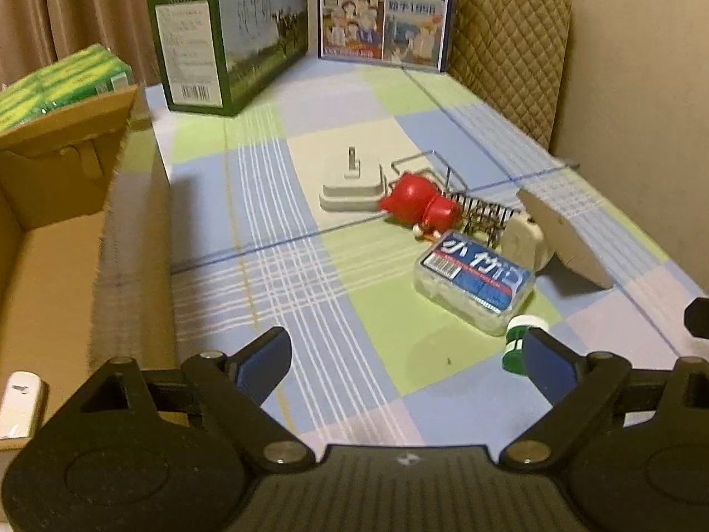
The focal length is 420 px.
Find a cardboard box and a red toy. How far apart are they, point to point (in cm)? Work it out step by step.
Cardboard box: pixel (228, 22), depth ≈ 44.2 cm
Red toy: pixel (416, 203), depth ≈ 36.8 cm
Difference in the image plane ≈ 33.5 cm
Depth difference = 44.2 − 36.8 = 7.4 cm
Distance = √(difference in the image plane² + depth difference²) = √(33.5² + 7.4²) = 34.3 cm
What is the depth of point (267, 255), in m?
0.35
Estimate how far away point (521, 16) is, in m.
0.78
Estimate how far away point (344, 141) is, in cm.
49.0
